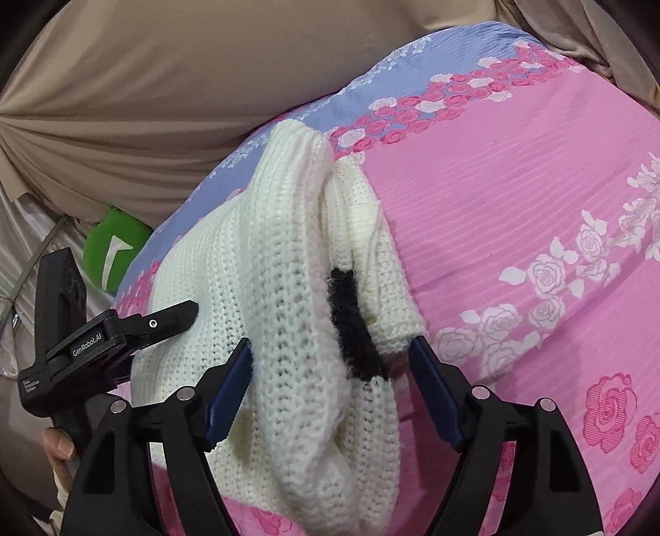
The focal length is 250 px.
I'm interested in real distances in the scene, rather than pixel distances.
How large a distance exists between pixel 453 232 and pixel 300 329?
0.364ft

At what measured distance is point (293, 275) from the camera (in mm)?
97

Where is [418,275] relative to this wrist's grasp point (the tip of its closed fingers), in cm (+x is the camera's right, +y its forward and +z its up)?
(4.9, 1.4, 3.9)

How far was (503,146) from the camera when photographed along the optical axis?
0.150m

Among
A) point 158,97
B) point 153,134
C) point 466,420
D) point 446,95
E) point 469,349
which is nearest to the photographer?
point 466,420

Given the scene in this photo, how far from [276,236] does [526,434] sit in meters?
0.120

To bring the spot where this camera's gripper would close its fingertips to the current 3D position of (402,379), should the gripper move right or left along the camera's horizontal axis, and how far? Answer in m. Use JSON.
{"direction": "right", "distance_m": 0.034}

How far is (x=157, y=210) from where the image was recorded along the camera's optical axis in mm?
692

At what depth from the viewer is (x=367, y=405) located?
0.300ft

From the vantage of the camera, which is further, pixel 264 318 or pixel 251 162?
pixel 251 162

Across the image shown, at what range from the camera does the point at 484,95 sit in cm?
19.1

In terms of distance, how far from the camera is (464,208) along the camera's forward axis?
147 mm

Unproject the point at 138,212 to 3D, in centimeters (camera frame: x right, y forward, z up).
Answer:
(-66.0, 68.1, 22.8)

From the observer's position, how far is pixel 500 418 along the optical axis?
0.056 meters

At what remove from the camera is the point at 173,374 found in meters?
0.111

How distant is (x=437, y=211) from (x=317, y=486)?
165 millimetres

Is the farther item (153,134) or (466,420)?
(153,134)

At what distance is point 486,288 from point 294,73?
524 mm

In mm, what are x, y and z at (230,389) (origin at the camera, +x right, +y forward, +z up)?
(-36, 80, -39)

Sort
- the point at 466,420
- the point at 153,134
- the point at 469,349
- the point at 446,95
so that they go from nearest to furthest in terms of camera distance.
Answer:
the point at 466,420 → the point at 469,349 → the point at 446,95 → the point at 153,134

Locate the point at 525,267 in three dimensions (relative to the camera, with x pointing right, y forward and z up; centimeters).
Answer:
(10.2, 10.7, 0.6)

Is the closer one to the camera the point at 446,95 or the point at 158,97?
the point at 446,95

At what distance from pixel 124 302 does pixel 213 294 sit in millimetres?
693

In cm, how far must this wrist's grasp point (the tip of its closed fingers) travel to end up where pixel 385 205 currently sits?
11.6

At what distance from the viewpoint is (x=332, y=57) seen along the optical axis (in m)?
0.367

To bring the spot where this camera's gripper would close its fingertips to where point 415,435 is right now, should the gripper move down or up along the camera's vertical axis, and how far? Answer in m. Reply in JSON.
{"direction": "down", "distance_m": 0.037}

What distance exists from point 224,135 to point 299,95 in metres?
0.207
